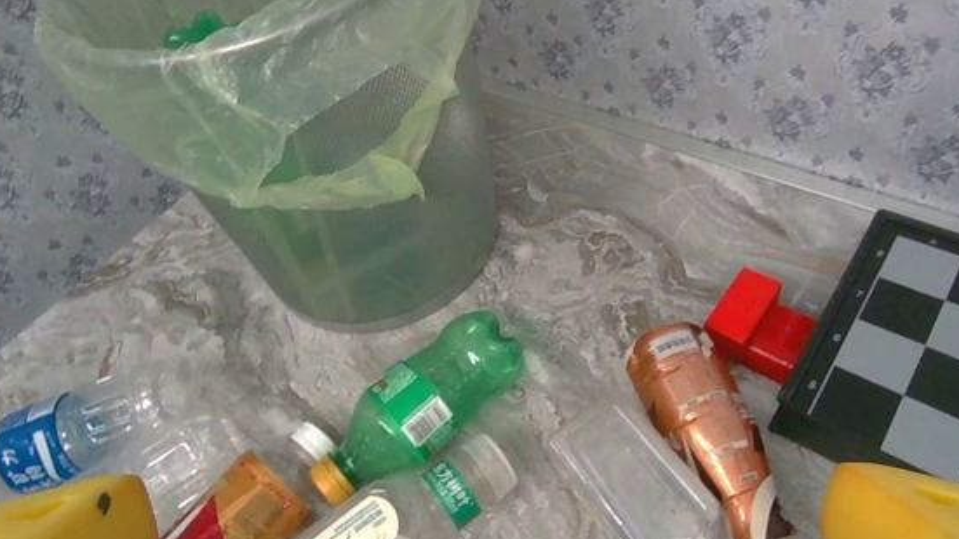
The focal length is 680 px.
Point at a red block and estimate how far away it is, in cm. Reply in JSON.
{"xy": [759, 332], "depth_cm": 46.2}
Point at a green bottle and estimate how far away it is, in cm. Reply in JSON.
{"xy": [430, 393], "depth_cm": 44.0}
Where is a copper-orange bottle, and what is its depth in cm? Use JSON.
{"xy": [684, 385], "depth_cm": 40.6}
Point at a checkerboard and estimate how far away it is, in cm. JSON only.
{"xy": [914, 376], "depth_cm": 40.4}
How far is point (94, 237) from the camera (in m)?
0.716
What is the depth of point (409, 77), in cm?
36.3
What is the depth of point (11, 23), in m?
0.585
